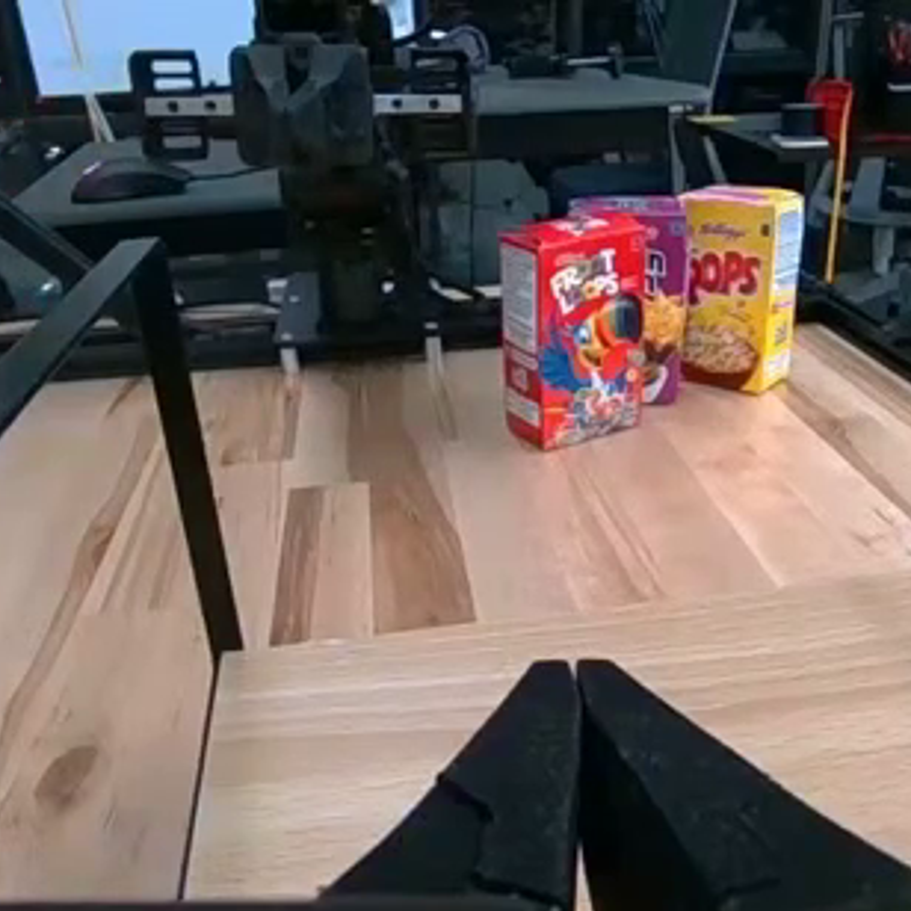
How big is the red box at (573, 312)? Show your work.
Real size ≈ 12.9 cm
Endpoints: (573, 217), (573, 442)
Size in pixels = 442 - 217 = 225 px
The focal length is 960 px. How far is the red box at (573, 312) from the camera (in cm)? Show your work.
Depth = focal length · real size / size in pixels = 960 · 12.9 / 225 = 55.0 cm
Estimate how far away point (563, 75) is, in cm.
131.4
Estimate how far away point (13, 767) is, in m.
0.346
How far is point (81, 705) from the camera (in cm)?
37.6
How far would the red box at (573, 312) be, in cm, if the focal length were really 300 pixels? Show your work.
Depth = focal length · real size / size in pixels = 300 · 12.9 / 225 = 17.2 cm
